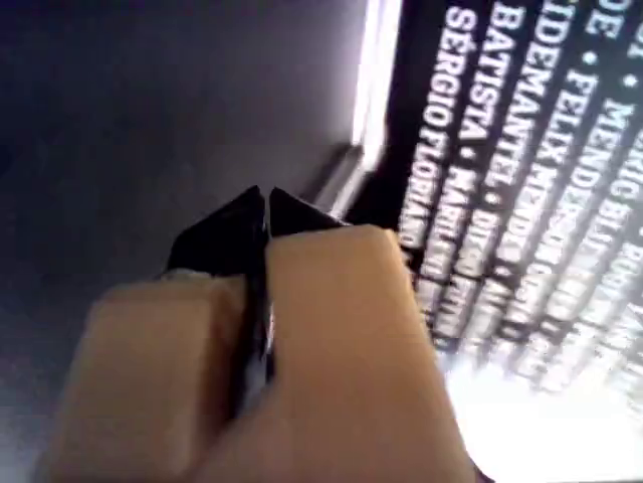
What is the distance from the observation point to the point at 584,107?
53.2cm

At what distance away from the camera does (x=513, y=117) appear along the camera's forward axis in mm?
567

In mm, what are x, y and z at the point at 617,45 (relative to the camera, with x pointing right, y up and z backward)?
(275, 204, -484)

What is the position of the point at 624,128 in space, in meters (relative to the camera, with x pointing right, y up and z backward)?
(0.306, 0.137, -0.528)

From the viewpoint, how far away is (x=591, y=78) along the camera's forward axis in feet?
1.678

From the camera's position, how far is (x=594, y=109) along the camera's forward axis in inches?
20.80

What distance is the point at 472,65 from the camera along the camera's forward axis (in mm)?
548

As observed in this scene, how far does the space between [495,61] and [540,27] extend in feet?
0.173

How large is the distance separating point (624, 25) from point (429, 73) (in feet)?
0.624

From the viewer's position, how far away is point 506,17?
1.661ft

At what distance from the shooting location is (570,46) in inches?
19.72

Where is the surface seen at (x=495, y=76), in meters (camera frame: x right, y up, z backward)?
(0.178, 0.195, -0.547)

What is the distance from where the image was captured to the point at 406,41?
1.820 ft

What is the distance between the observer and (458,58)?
0.549 meters

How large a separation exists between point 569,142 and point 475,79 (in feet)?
0.403

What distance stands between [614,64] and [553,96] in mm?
62

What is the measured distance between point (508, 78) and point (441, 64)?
73 mm

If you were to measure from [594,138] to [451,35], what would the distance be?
0.613 ft
